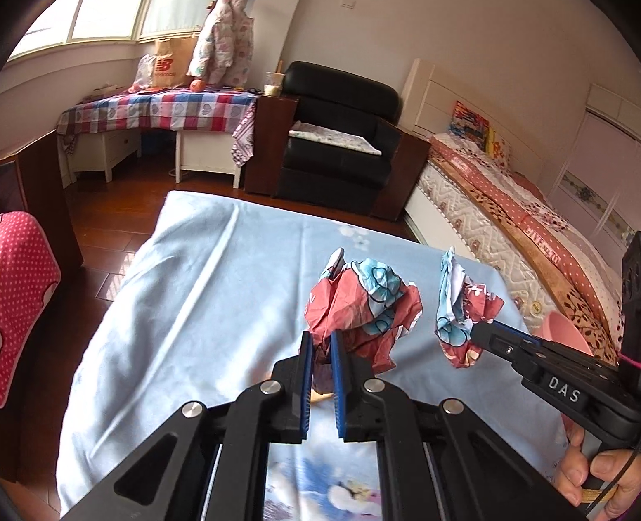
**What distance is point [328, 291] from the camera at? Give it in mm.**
139

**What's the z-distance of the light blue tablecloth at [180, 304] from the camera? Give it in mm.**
195

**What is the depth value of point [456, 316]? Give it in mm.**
169

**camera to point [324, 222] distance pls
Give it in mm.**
330

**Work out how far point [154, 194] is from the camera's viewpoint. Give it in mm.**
1138

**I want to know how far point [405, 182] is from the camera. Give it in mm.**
1319

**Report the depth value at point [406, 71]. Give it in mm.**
1446

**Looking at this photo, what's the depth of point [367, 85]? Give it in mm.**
1428

